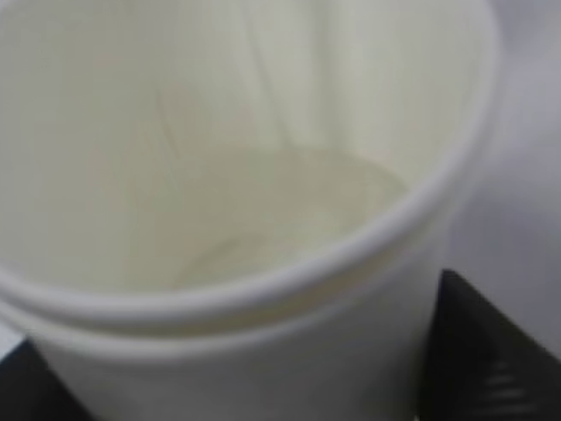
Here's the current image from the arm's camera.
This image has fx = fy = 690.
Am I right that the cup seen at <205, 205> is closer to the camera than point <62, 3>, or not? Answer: No
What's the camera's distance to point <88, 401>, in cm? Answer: Depth: 9.3 centimetres.
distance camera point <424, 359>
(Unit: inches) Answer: Close to 4.4 inches.
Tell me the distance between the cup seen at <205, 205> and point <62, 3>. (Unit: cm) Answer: They're about 5.4 centimetres apart.
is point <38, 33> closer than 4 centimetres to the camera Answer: No
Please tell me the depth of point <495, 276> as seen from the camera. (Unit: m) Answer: Somewhere near 0.172 metres.
